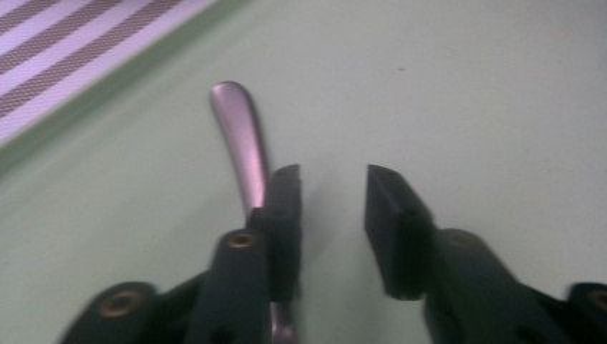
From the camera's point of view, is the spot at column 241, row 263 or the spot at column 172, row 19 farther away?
spot at column 172, row 19
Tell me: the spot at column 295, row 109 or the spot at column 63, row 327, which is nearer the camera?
spot at column 63, row 327
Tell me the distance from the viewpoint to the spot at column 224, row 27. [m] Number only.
0.160
